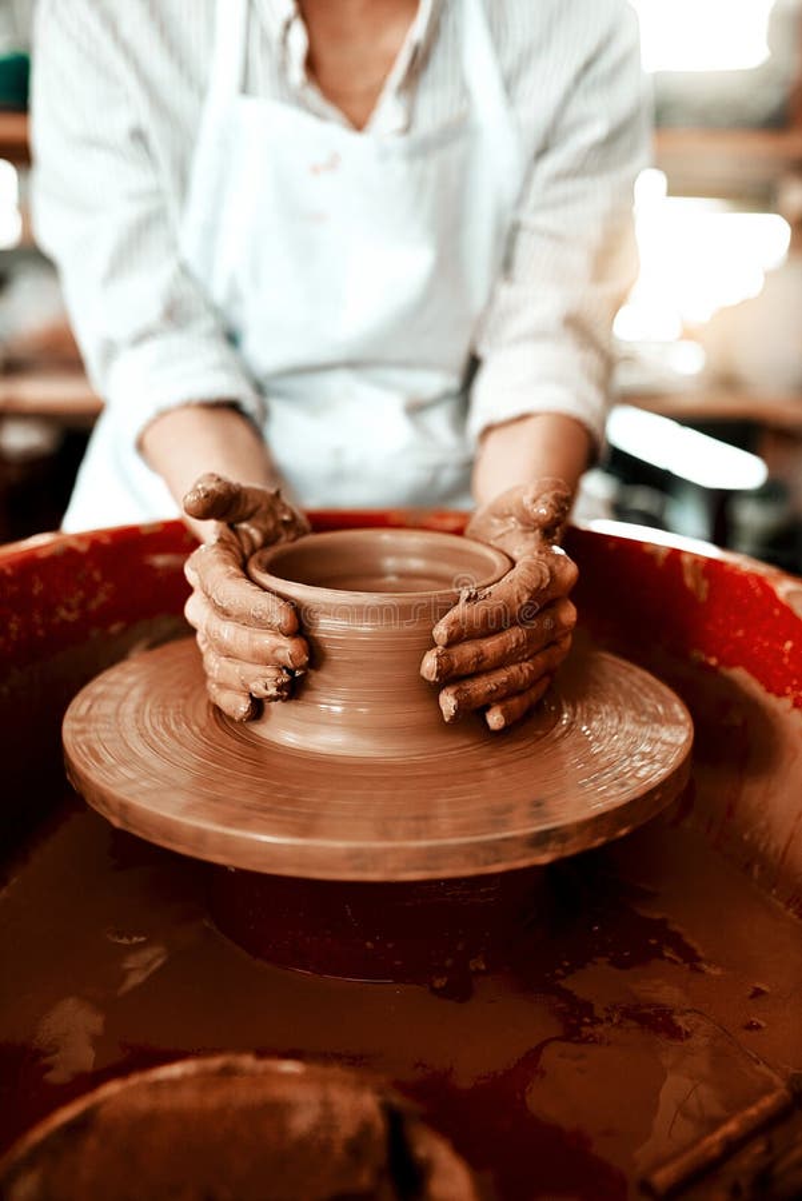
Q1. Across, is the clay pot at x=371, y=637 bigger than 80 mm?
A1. Yes

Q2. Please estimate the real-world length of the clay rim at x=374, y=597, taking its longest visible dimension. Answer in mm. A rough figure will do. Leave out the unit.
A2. 131

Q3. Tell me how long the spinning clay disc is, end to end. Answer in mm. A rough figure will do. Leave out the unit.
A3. 281

